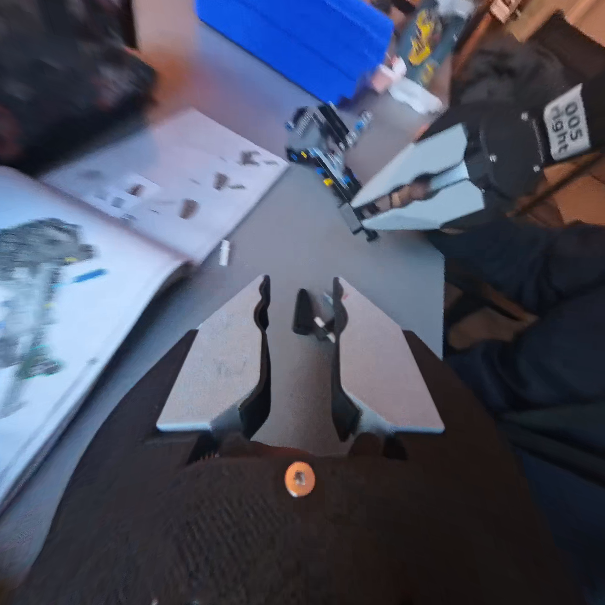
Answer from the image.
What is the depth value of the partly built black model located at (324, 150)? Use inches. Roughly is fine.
~11 inches
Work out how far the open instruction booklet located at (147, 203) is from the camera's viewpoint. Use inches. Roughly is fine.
~8 inches
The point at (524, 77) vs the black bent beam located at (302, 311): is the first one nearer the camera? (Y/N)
N
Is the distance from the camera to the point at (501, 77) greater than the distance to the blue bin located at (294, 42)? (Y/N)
Y
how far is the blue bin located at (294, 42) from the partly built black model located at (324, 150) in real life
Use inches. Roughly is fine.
~9 inches
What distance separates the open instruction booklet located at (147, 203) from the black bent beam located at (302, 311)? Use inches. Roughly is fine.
~6 inches
